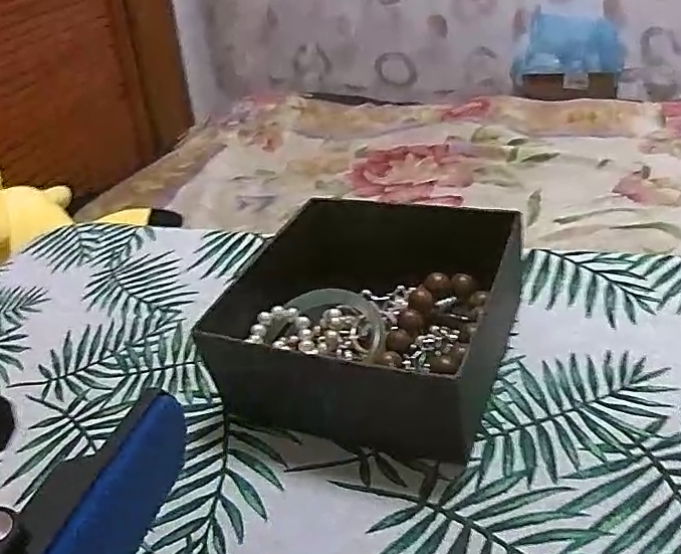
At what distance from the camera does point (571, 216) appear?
97.0cm

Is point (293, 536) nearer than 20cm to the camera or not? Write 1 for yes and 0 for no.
0

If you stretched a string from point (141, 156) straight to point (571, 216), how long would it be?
103.8cm

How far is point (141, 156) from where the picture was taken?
147.8cm

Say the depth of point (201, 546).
24.9cm

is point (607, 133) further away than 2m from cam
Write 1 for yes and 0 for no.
0

